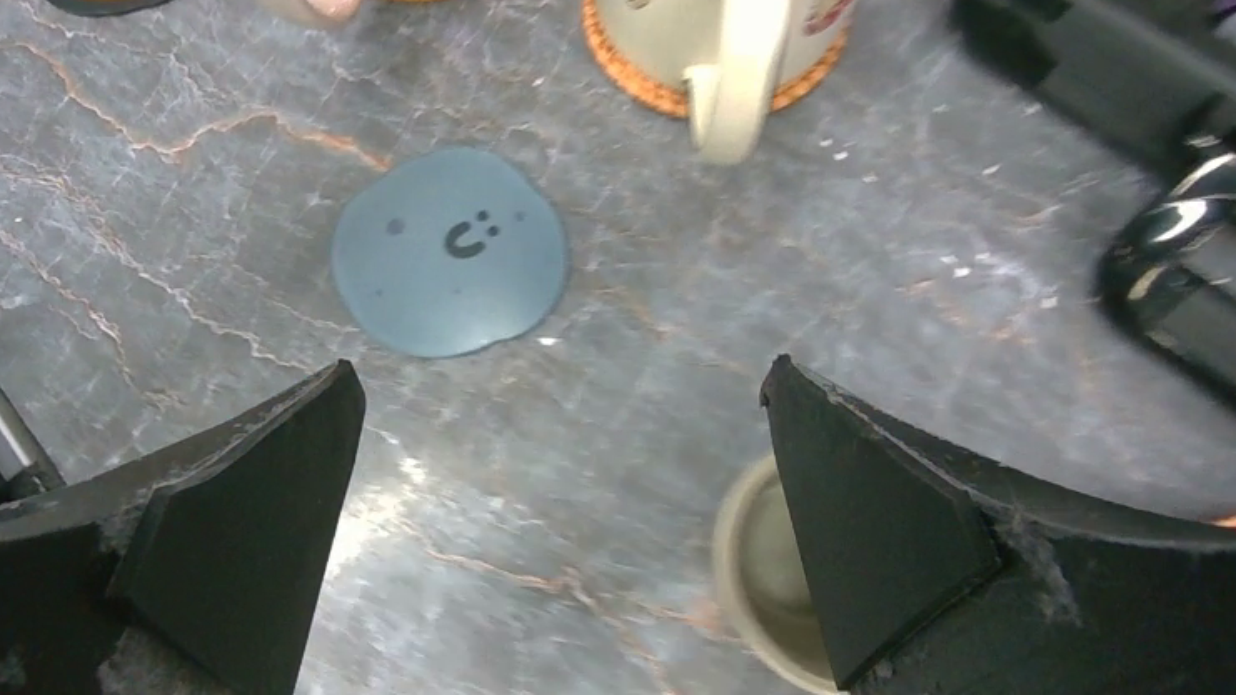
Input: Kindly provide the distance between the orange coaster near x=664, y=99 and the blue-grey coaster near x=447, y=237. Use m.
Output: 0.099 metres
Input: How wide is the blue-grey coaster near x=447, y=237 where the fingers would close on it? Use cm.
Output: 8.7 centimetres
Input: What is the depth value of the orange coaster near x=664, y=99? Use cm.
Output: 27.8 centimetres
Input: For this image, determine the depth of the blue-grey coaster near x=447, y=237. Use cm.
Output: 27.3 centimetres
